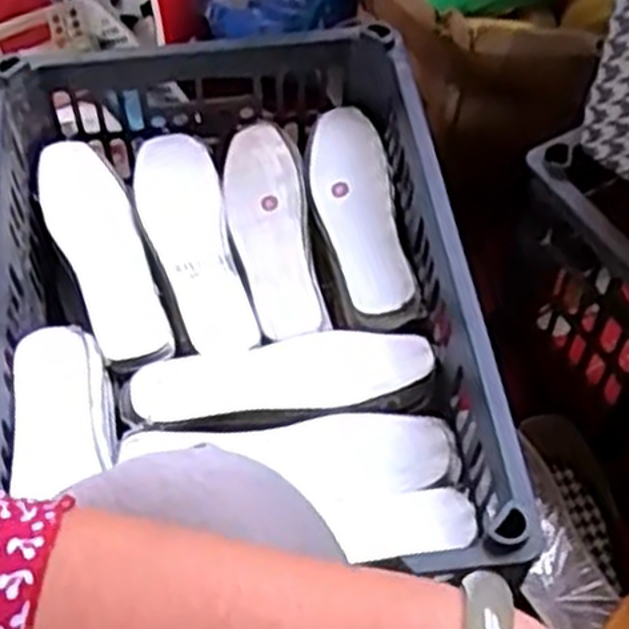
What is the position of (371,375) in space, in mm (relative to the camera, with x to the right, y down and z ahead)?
(42, 46, 730)

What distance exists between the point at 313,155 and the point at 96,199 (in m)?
0.193

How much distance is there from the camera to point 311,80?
0.879 metres

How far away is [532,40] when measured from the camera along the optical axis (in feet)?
2.768

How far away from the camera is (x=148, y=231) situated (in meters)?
0.836

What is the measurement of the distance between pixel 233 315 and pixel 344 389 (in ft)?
0.377

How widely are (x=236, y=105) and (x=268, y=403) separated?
0.993 ft

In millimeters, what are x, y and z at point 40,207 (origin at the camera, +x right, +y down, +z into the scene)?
(-239, -92, 852)

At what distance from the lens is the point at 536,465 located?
85.7 centimetres

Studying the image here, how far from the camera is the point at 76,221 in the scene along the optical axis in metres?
0.842

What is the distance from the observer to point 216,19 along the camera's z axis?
106.5 centimetres

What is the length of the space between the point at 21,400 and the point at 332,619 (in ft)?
1.511

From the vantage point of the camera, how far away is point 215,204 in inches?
33.61

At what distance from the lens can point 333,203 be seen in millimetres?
845

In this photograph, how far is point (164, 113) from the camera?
880 mm

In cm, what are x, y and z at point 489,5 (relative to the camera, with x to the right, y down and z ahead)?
(17.3, -30.5, 100.2)

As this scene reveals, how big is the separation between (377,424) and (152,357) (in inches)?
7.21

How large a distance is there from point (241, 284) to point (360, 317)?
0.105 m
